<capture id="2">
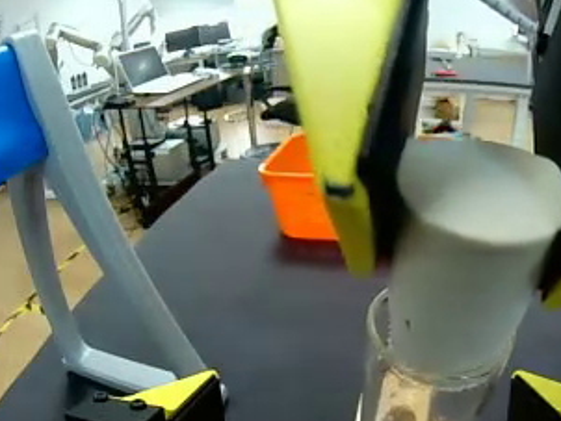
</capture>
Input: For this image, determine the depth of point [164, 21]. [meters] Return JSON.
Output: {"value_m": 5.62}
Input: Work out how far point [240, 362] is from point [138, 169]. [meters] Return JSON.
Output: {"value_m": 2.32}
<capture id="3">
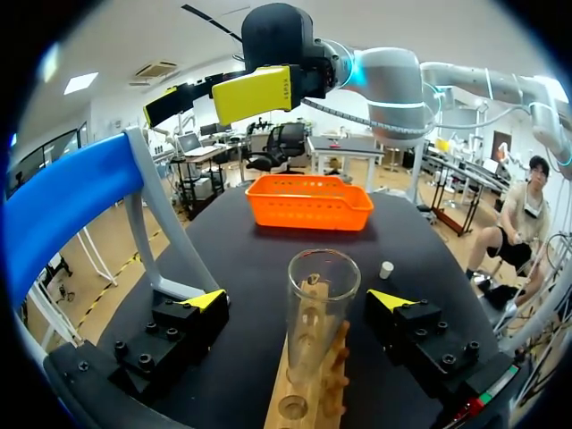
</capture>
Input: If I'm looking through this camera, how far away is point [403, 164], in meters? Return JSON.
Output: {"value_m": 4.35}
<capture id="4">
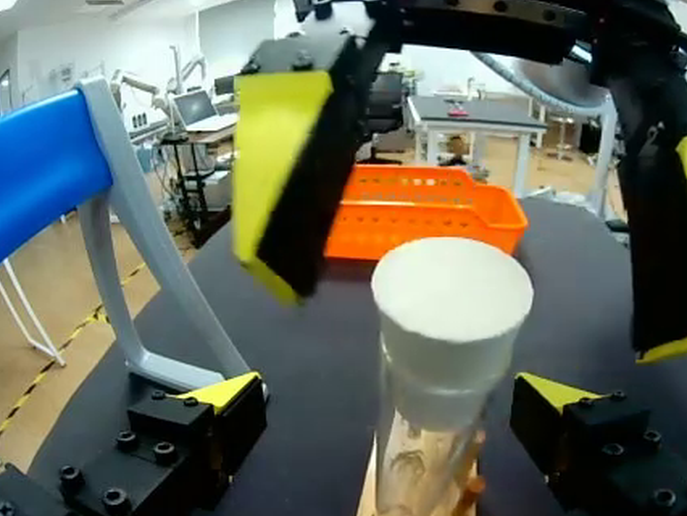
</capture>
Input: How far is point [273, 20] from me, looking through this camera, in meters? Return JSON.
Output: {"value_m": 4.56}
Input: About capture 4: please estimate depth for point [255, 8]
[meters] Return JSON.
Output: {"value_m": 4.50}
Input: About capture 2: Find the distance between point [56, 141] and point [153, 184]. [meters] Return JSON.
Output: {"value_m": 2.16}
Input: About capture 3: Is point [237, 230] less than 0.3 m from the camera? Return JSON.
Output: {"value": false}
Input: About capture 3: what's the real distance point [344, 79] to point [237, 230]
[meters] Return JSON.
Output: {"value_m": 0.39}
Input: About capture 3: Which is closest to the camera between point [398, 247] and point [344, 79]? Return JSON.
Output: {"value": "point [344, 79]"}
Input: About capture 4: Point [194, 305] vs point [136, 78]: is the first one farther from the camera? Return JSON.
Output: {"value": false}
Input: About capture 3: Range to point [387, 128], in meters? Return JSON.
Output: {"value_m": 0.23}
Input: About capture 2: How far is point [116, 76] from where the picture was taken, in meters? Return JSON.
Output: {"value_m": 2.47}
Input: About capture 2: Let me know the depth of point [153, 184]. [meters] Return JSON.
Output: {"value_m": 2.25}
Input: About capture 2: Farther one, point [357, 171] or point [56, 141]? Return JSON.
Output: {"value": "point [56, 141]"}
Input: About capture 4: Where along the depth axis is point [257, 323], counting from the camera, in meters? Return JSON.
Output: {"value_m": 0.37}
